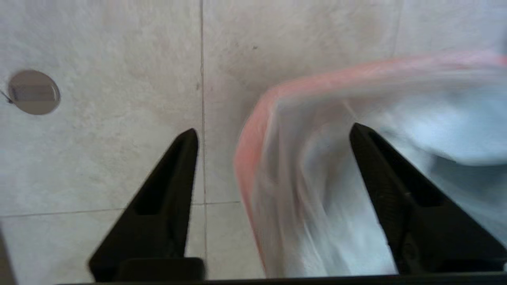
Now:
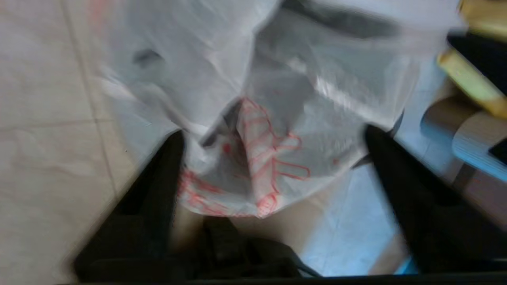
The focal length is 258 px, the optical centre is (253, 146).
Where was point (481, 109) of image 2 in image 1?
out of view
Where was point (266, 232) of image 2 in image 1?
out of view
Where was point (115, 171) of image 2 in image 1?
[212, 255]
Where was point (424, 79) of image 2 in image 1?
out of view
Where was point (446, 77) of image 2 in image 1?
out of view
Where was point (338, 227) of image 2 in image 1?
out of view
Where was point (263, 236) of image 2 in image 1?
out of view
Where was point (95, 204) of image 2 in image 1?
out of view
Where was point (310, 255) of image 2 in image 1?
out of view
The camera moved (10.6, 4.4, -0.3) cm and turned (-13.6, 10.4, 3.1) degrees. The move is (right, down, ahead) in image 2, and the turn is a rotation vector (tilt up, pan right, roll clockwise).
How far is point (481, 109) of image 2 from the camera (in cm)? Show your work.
Same point in image 1: out of view, so can't triangulate
Depth by eye ~ 62.7 cm
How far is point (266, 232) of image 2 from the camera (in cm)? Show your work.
Same point in image 1: out of view, so can't triangulate
Depth by eye ~ 74.6 cm
